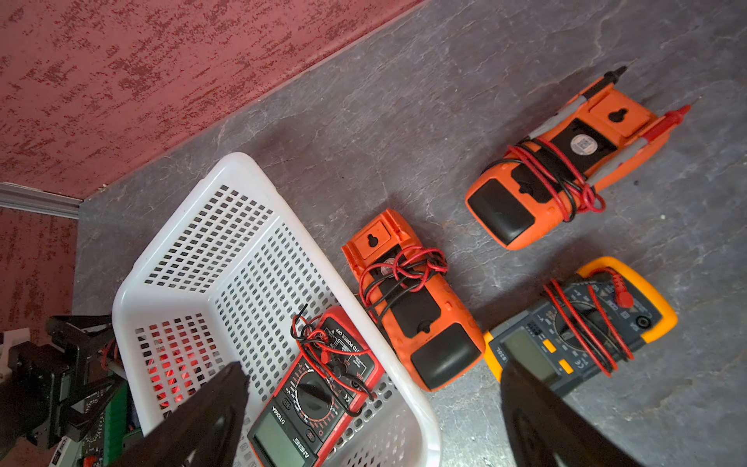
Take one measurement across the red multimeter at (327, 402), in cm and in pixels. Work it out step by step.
Actual size ≈ 8.7 cm
Edges: (285, 376), (352, 418)
Size in the image = √((352 - 285)² + (418 - 376)²) = 79 px
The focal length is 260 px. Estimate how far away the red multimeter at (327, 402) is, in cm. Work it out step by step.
Distance = focal length · actual size / size in the image = 260 · 8.7 / 79 = 28.6 cm
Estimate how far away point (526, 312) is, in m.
0.240
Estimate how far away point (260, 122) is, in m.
0.444
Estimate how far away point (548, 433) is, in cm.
7.0
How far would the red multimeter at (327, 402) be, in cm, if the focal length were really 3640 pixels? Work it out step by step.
Distance = focal length · actual size / size in the image = 3640 · 8.7 / 79 = 400.9 cm
